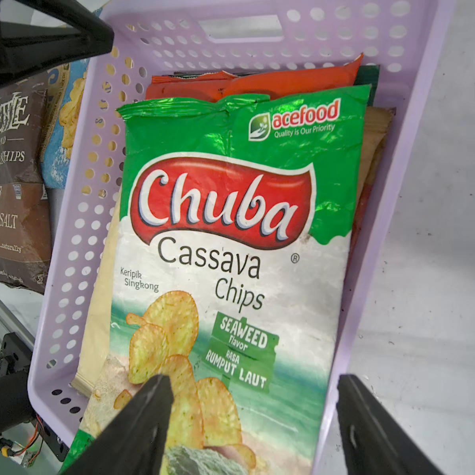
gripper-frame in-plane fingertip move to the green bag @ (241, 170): left 0.4 inches, up 1.8 inches
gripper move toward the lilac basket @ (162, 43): left 3.3 inches, up 5.0 inches, forward 8.7 inches
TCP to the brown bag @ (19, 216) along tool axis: 10.5 inches
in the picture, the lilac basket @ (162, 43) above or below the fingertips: above
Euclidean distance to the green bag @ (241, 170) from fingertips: 4.8 inches
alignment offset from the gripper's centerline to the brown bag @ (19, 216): left 12.5 inches, down 1.9 inches
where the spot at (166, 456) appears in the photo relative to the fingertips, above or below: below
